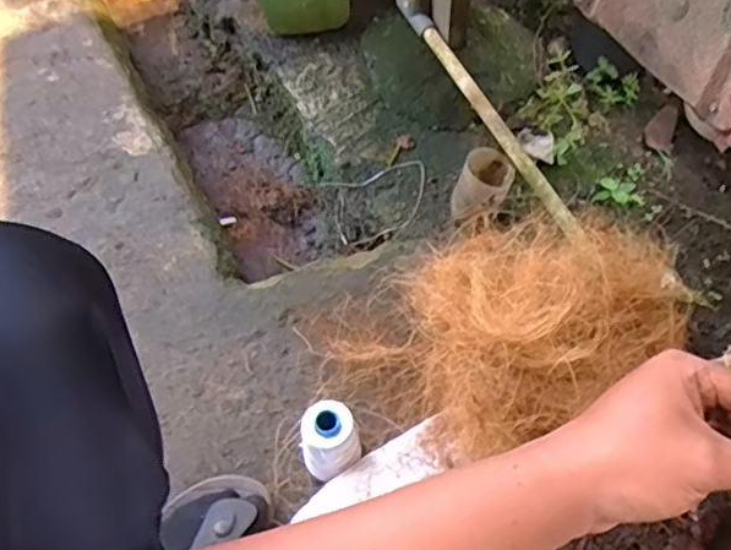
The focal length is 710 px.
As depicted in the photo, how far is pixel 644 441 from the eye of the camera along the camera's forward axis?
33.1 centimetres

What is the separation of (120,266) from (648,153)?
0.72 metres

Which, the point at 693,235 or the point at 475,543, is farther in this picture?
the point at 693,235

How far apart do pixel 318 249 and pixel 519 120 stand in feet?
1.16

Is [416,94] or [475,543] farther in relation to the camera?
[416,94]

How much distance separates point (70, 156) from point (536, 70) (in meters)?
0.66

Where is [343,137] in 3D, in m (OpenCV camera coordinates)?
(-0.030, -0.196, 1.022)

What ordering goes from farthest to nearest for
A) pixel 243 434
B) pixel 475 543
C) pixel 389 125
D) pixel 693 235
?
pixel 389 125 > pixel 693 235 > pixel 243 434 > pixel 475 543

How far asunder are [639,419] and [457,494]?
9.6 cm

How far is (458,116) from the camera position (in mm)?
1006

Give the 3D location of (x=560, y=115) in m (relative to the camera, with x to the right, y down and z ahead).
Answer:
(0.279, -0.229, 0.994)

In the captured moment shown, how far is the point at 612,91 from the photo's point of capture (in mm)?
1005

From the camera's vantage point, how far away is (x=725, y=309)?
2.790 ft

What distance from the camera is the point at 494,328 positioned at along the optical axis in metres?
0.64

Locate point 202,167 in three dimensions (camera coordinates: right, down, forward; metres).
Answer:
(-0.257, -0.172, 1.170)

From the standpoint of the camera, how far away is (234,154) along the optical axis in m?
1.19

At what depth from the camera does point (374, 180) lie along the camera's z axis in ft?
3.23

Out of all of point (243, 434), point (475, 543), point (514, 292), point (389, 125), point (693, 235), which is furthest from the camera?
point (389, 125)

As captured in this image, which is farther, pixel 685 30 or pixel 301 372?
pixel 301 372

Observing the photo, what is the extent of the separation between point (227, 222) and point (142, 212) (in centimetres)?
18.1

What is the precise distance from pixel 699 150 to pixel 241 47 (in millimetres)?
733

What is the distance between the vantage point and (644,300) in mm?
694

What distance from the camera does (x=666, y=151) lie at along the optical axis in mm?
981
